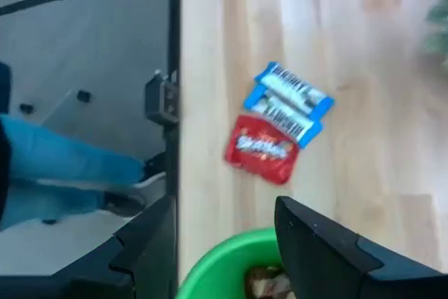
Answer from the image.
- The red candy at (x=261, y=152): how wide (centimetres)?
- ~8.3cm
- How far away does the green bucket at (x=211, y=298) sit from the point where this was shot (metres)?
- ~0.270m
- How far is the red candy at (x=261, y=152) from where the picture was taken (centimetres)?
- ~36.1cm
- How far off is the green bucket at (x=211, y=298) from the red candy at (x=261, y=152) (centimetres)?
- ~17.1cm
